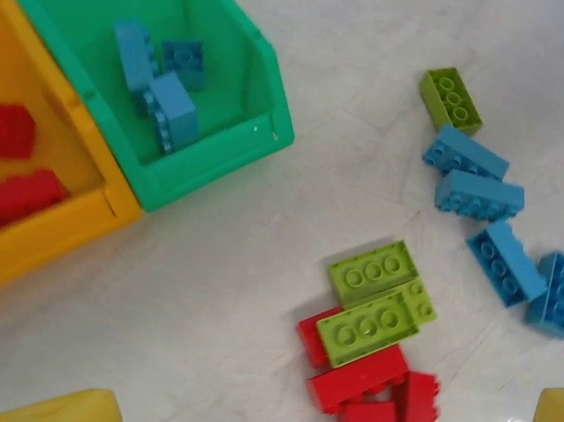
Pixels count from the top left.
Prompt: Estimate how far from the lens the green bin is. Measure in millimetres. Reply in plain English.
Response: About 350 mm.

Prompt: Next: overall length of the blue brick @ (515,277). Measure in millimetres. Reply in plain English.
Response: I'd guess 61 mm.

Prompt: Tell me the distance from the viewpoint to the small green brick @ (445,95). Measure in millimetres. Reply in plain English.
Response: It's roughly 376 mm from the lens.

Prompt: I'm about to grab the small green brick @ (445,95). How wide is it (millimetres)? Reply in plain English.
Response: 37 mm wide.

